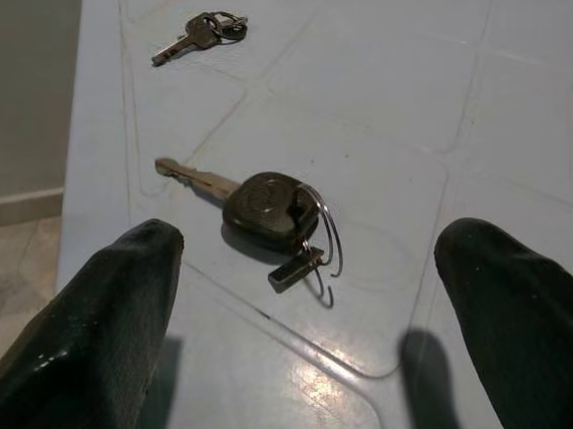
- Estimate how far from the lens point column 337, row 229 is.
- The camera sees point column 337, row 229 at a depth of 15.4 cm.
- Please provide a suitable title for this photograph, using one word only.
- Keys
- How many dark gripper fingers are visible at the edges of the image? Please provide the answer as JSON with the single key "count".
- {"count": 2}
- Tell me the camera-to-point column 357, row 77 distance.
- The range from the camera to point column 357, row 77 is 22.4 cm.
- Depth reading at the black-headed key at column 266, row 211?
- From the viewpoint of this photo, the black-headed key at column 266, row 211 is 14.3 cm away.
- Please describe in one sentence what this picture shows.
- A key with a bulky black head and metal rings lies on a pale, tile-patterned surface between two dark gripper fingers, with a smaller set of keys farther back.
